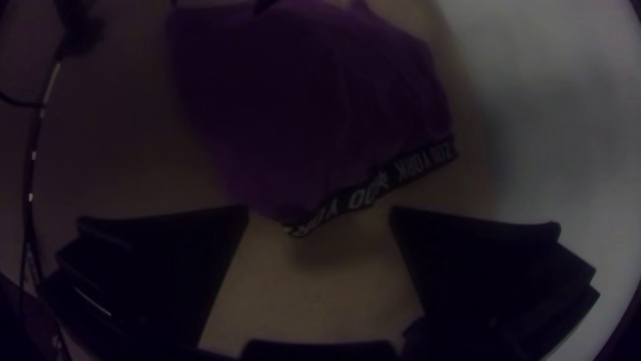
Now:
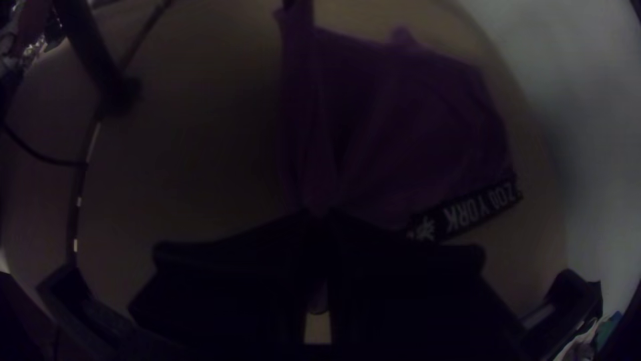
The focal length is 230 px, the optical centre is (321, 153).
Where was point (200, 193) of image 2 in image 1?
[150, 128]
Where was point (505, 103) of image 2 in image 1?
[448, 85]
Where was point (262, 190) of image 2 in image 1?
[206, 127]
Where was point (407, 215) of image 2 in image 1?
[335, 161]
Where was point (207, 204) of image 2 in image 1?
[155, 139]
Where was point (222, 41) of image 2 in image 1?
out of view
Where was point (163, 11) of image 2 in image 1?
out of view
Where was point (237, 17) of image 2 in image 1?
out of view
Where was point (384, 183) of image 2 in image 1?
[317, 130]
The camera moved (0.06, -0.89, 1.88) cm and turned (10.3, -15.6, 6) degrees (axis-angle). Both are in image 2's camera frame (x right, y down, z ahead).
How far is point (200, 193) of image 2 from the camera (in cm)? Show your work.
Same point in image 1: (150, 128)
Lens distortion: too large to triangulate
Depth ≈ 15.3 cm
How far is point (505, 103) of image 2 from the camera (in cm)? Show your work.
Same point in image 1: (448, 85)
Lens distortion: too large to triangulate
Depth ≈ 33.5 cm
